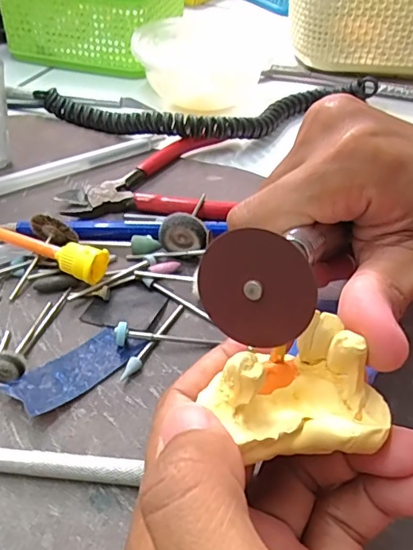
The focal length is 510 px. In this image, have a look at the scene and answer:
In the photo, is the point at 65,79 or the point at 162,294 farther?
the point at 65,79

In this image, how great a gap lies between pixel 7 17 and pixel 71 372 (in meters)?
0.33

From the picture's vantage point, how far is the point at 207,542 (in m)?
0.09

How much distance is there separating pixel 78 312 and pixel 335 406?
0.13 m

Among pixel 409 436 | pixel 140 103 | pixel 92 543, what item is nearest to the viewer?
pixel 409 436

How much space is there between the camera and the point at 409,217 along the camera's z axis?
16.8 centimetres

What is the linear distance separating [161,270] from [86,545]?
122 mm

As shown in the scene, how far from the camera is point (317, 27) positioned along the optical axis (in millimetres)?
397

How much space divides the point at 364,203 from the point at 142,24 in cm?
29.8

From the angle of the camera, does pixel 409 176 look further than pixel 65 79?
No

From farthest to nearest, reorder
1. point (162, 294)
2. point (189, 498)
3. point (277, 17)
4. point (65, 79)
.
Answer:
point (277, 17) → point (65, 79) → point (162, 294) → point (189, 498)

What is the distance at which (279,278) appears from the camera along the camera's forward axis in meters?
0.13

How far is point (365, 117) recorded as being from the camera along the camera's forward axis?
176 mm

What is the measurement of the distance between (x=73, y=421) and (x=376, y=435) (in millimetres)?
111

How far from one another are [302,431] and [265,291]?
0.04 meters

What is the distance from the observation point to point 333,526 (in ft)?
0.48

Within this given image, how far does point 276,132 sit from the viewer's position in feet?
1.19

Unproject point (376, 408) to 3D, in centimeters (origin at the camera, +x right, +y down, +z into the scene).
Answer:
(4.7, 3.7, 14.2)

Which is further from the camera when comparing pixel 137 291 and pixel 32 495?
pixel 137 291

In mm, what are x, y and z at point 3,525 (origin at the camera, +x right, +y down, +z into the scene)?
(-65, 80, 163)

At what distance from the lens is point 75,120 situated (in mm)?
348

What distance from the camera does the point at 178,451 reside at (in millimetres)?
100

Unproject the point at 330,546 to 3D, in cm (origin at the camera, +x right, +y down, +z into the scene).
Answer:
(3.5, 7.7, 14.5)
